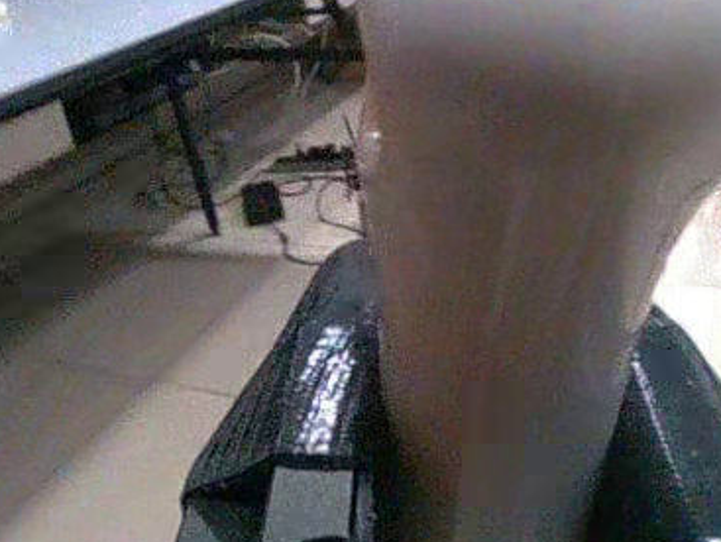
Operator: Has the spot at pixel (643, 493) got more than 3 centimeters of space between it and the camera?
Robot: yes
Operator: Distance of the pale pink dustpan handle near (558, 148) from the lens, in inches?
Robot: about 2.1 inches
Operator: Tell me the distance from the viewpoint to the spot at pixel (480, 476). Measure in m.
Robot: about 0.063 meters
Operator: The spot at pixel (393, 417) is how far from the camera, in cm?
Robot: about 6.6 centimeters
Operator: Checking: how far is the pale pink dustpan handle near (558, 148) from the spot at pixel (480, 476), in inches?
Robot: about 1.1 inches
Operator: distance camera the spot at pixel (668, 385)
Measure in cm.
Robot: about 7.0 centimeters
